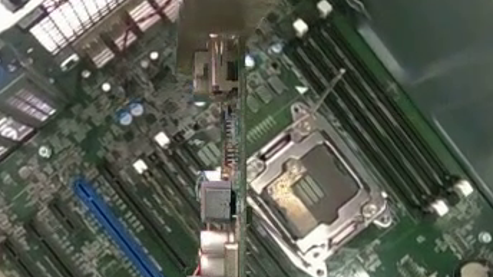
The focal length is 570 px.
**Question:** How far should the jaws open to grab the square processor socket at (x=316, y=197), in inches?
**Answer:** roughly 2.9 in

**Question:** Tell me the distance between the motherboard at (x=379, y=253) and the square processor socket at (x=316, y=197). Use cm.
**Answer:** Just about 5.7 cm.

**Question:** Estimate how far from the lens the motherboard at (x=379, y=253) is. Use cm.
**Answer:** The depth is 37.5 cm.

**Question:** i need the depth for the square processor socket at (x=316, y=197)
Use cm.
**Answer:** 37.2 cm.

